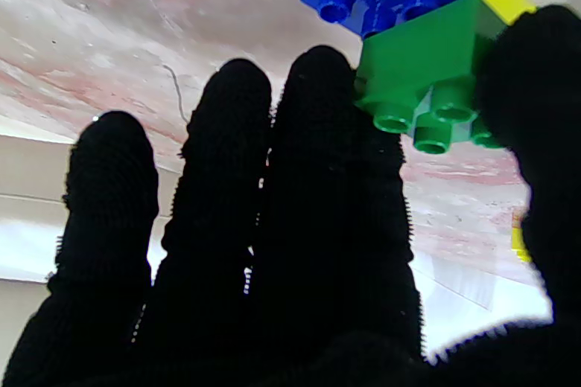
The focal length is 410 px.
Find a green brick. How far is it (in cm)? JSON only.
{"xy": [420, 61], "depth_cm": 9.5}
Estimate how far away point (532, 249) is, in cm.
6.4
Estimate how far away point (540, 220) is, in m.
0.064
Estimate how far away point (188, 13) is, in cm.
17.1
